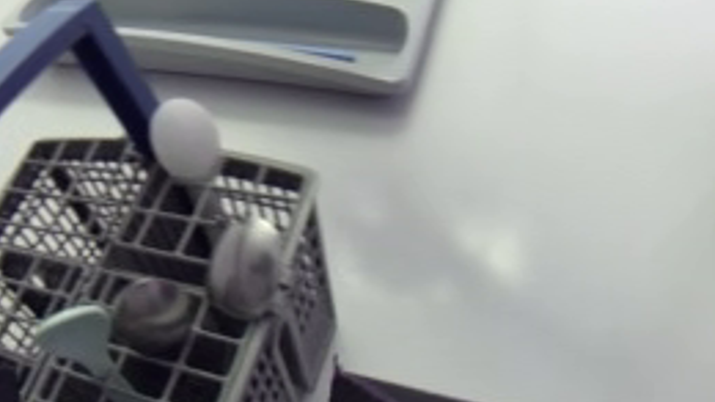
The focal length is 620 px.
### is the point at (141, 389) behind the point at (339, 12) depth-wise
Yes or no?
no

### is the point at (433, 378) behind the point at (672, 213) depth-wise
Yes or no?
no

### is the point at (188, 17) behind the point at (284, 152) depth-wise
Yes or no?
yes

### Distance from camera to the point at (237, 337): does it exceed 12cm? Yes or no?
yes

